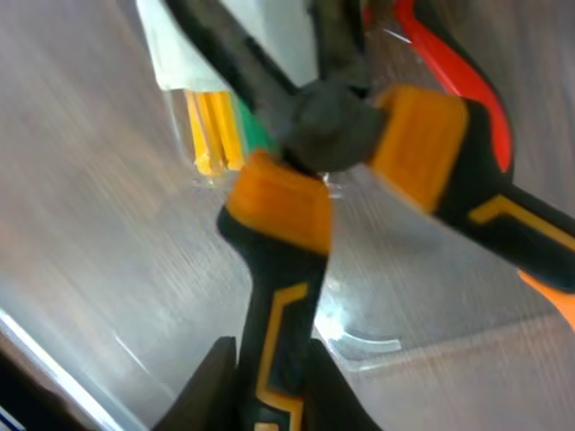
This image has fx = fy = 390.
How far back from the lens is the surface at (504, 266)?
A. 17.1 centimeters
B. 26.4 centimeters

A

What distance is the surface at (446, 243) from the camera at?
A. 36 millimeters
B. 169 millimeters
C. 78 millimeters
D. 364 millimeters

B

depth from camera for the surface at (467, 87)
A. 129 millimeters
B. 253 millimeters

A

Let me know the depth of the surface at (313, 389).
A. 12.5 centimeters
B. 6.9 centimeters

B

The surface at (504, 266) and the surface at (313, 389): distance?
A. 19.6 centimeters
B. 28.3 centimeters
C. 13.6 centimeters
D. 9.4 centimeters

C

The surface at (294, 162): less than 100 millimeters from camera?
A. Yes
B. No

A

